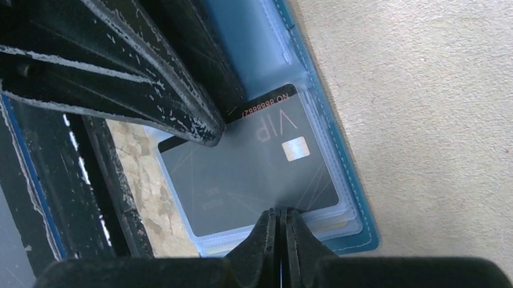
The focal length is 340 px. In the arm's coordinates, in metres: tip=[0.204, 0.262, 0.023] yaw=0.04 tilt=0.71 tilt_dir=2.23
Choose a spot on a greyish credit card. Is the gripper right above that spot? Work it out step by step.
Greyish credit card: pixel (262, 172)
Where the gripper would land: (298, 212)
Gap right in the image ≈ -0.013 m
Gap up in the image ≈ 0.022 m
Image right, in the arm's axes = (cos(yaw), sin(yaw)) = (cos(0.04), sin(0.04)) = (0.999, 0.040)
Image up, in the arm's axes = (-sin(yaw), cos(yaw)) = (-0.040, 0.999)
Move = gap right · image right + gap up · image up = -0.013 · (0.999, 0.040) + 0.022 · (-0.040, 0.999) = (-0.014, 0.021) m
Target = tip + move = (0.204, 0.262) + (-0.014, 0.021) = (0.190, 0.283) m
Distance to move = √((-0.014)² + 0.021²) = 0.025 m
Lined up (within 0.02 m)? 0.025 ≥ 0.02, so no
